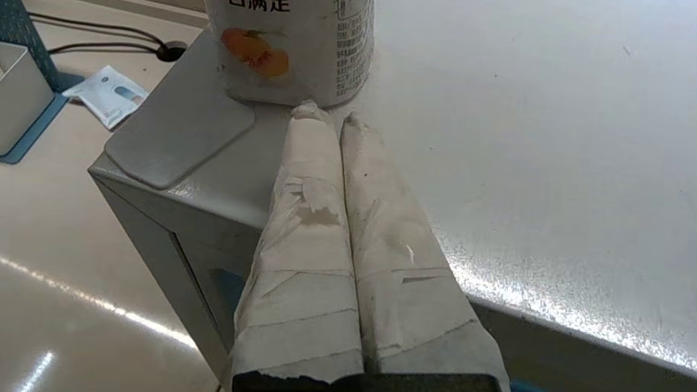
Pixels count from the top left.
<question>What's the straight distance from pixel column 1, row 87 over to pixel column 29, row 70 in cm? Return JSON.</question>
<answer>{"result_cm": 5.8}</answer>
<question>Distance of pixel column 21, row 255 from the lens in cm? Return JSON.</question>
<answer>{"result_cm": 62.6}</answer>
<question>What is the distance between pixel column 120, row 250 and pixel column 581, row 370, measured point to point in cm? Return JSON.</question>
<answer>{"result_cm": 64.5}</answer>
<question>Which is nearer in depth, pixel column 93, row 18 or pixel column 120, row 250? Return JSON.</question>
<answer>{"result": "pixel column 120, row 250"}</answer>
